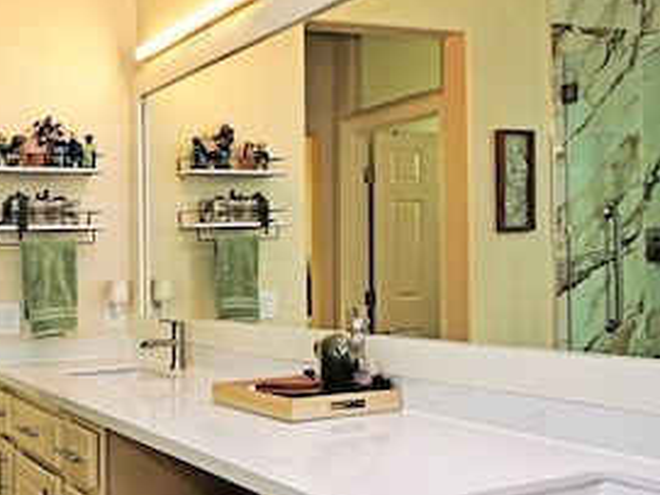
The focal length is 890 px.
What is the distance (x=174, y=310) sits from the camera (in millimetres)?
3377

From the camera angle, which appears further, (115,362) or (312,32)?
(115,362)

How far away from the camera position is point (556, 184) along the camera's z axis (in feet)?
6.40

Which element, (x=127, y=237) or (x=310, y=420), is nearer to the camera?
(x=310, y=420)

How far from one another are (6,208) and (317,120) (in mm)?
1347

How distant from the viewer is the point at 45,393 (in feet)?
8.47

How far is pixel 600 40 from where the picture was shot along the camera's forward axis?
1910 mm

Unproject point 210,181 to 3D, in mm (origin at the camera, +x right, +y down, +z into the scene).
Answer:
(-433, -239, 3206)

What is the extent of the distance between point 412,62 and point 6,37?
1792 millimetres

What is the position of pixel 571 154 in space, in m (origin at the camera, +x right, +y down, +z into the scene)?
(0.47, -0.19, 1.92)

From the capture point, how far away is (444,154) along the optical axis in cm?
222

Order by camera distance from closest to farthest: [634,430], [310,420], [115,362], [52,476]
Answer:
[634,430] < [310,420] < [52,476] < [115,362]

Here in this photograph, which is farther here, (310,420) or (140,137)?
(140,137)

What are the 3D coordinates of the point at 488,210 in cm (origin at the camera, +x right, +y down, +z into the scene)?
(35, -8, 212)

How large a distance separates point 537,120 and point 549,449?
0.68 m

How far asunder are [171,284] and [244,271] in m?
0.46

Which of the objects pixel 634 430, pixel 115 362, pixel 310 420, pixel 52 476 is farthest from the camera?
pixel 115 362

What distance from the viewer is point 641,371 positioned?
1.76 metres

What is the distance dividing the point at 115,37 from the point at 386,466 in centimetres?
246

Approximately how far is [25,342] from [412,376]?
1703 millimetres

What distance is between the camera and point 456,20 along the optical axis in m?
2.15

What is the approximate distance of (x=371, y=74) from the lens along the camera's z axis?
2433mm

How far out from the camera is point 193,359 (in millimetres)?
3244
